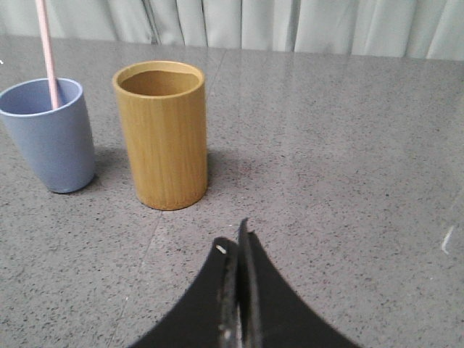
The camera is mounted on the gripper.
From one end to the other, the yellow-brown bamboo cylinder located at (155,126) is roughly 15 cm.
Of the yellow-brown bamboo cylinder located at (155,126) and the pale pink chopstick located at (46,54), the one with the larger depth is the pale pink chopstick.
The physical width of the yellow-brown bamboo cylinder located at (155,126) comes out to 7 cm.
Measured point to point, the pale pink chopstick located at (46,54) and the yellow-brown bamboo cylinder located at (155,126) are 15 cm apart.
